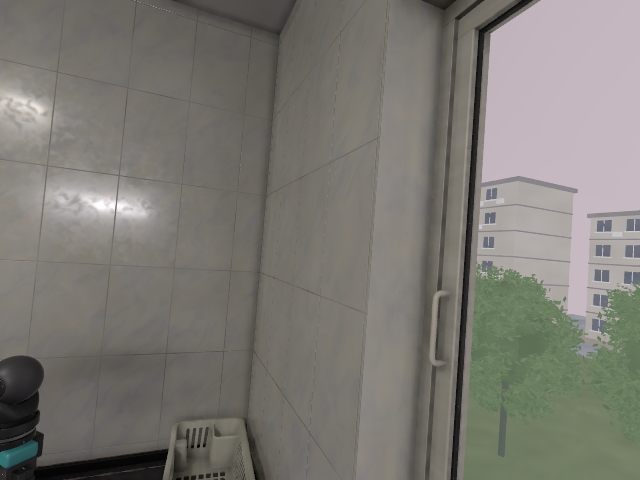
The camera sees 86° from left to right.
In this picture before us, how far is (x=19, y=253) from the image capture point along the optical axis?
1085 mm

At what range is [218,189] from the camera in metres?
1.32

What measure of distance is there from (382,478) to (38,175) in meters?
1.30

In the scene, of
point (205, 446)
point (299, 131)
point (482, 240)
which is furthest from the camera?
point (482, 240)

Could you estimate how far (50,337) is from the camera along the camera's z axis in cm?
111.5

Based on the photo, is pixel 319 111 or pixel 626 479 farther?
pixel 626 479

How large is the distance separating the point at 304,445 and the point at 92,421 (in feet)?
2.73

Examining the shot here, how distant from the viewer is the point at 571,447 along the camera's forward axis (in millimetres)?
15459

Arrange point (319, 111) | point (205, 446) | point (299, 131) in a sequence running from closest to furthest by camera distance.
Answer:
point (319, 111) < point (299, 131) < point (205, 446)

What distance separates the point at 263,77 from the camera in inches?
54.65

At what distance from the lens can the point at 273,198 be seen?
4.183ft

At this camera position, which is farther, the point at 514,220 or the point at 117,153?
the point at 514,220

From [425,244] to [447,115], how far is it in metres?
0.24

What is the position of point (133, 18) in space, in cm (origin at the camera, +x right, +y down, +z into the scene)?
(-66.3, -78.8, 120.9)

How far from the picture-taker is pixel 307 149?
962 mm

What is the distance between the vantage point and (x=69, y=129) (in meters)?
1.14

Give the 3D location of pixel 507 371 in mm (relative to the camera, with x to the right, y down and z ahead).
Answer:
(7124, 4997, 12920)

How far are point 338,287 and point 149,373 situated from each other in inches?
36.19

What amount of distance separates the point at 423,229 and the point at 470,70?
11.33 inches

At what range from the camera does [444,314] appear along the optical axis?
60.0cm

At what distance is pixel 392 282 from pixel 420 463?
1.083 ft

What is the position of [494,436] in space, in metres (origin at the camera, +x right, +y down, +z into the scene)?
(8.166, 9.195, 15.911)

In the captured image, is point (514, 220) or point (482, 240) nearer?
point (514, 220)
